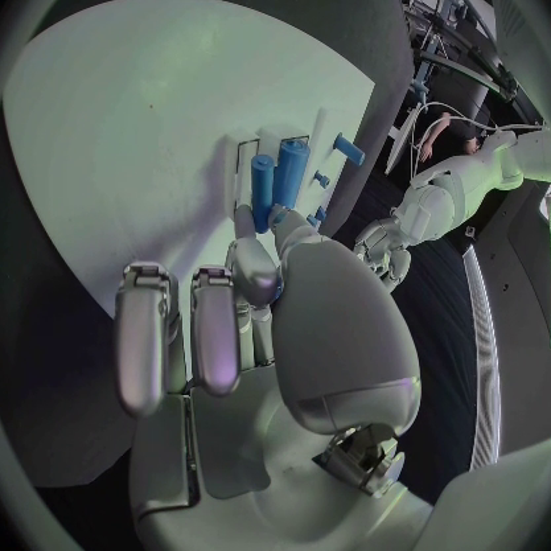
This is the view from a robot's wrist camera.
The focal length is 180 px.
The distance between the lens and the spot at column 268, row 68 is 8.3 cm.
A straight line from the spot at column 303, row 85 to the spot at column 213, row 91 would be 8.2 cm long.
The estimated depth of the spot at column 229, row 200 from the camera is 12.8 cm.
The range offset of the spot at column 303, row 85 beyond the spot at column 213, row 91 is 3.9 cm.
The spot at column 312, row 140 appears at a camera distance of 16.6 cm.
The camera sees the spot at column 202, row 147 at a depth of 8.9 cm.
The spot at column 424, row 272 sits 135.0 cm from the camera.
